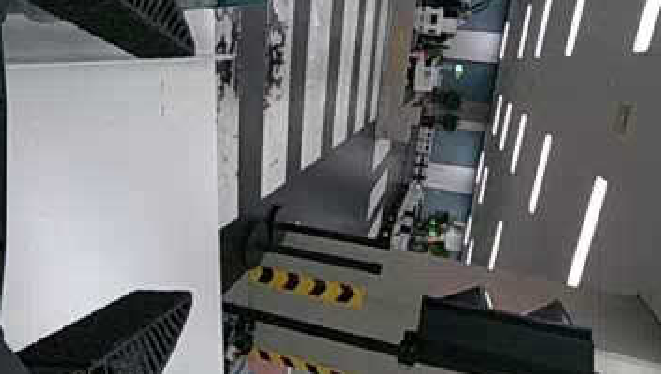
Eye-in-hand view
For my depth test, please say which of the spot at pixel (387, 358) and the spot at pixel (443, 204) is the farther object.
the spot at pixel (443, 204)
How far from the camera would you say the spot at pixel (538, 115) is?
6.84 metres
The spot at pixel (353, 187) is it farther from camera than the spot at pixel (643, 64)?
yes
